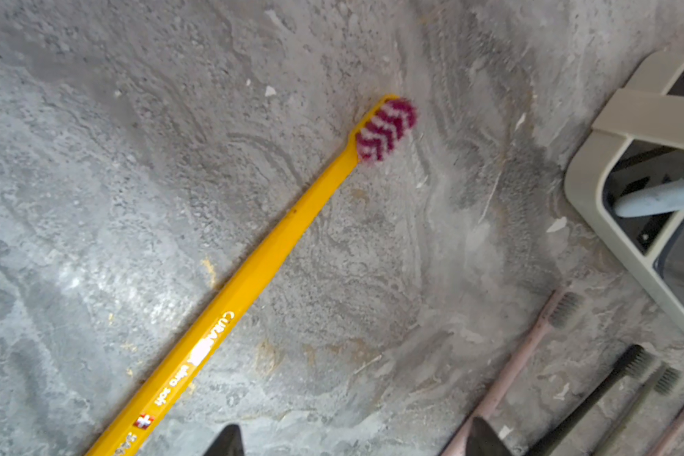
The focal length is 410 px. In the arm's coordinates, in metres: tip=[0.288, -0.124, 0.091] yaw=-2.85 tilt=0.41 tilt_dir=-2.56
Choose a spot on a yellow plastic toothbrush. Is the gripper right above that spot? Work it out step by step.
Yellow plastic toothbrush: at (384, 126)
Spot straight below the gripper: (280, 274)
Offset right in the picture ≈ 0.036 m
Offset up in the picture ≈ 0.055 m
Picture right, in the arm's axes = (cos(yaw), sin(yaw)) = (cos(-2.85), sin(-2.85)) = (-0.958, -0.287)
Picture up, in the arm's axes = (-sin(yaw), cos(yaw)) = (0.287, -0.958)
Move = offset right × picture right + offset up × picture up = 0.036 × (-0.958, -0.287) + 0.055 × (0.287, -0.958) = (-0.019, -0.063) m
Goal = tip + move = (0.288, -0.124) + (-0.019, -0.063) = (0.269, -0.187) m
Distance to move = √((-0.019)² + (-0.063)²) = 0.066 m
Lined up (within 0.02 m)? 0.066 ≥ 0.02, so no
